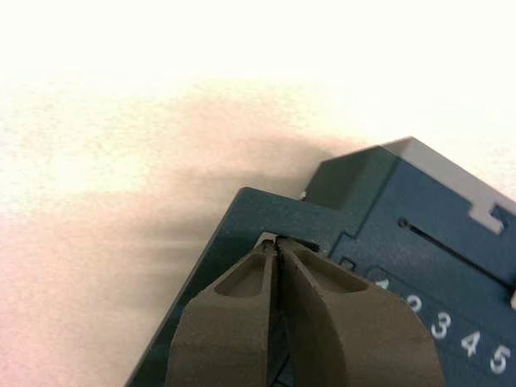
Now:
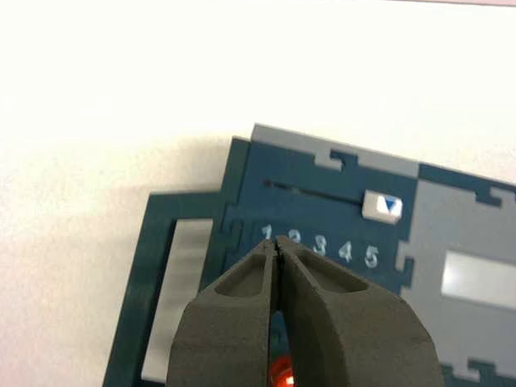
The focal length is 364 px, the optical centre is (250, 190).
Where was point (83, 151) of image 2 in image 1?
[59, 122]
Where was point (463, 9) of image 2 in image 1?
out of view
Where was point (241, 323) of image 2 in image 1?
on the gripper
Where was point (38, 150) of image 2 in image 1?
[1, 118]
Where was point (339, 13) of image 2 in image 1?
out of view
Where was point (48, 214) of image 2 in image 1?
[12, 201]
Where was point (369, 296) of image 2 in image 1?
on the gripper
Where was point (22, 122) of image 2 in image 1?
out of view
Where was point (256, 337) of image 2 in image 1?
on the gripper
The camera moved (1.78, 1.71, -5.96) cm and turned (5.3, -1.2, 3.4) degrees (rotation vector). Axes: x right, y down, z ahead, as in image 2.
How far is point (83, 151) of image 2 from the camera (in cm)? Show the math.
Same point in image 1: (59, 122)
Lens distortion: small
Corrected for the turn = (59, 122) rotated by (-5.3, 1.2, -3.4) degrees = (68, 168)
Parallax in y = 168 − 151 = 17 px
Pixels from centre = 168 − 190 = -22 px
Depth = (focal length × move down − pixels from centre × move ahead) ÷ parallax = (364 × 1.71 − (-22) × (-5.96)) ÷ 17 = (622.44 − 131.12) ÷ 17 = 491.32 ÷ 17 = 28.9 cm
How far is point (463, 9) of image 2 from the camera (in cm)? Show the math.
Same point in image 1: out of view, so can't triangulate
Depth ≈ 33.9 cm
